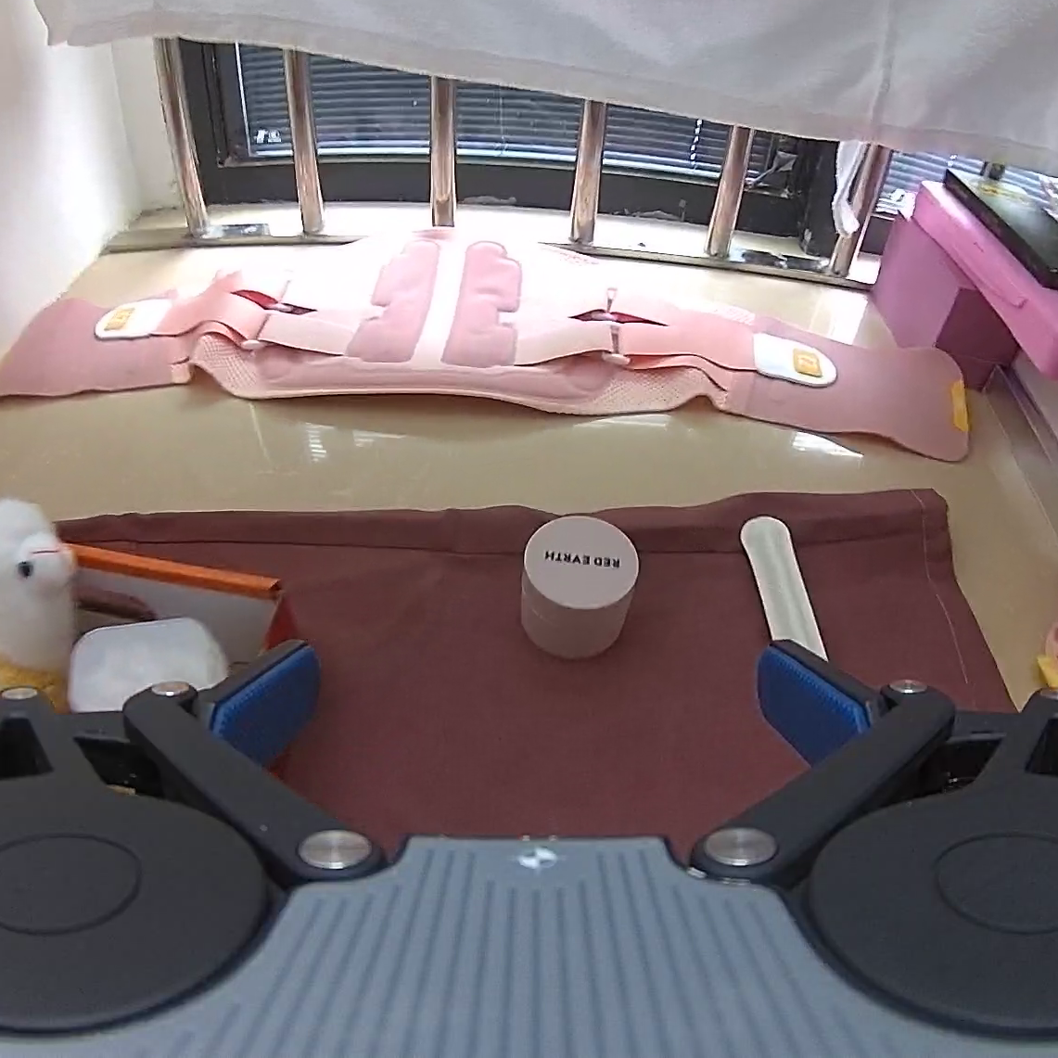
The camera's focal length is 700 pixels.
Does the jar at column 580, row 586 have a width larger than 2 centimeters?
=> Yes
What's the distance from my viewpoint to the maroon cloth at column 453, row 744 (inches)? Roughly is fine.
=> It's 12 inches away.
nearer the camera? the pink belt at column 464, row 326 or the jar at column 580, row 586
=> Closer: the jar
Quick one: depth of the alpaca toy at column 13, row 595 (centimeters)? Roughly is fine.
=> It's roughly 24 centimeters from the lens.
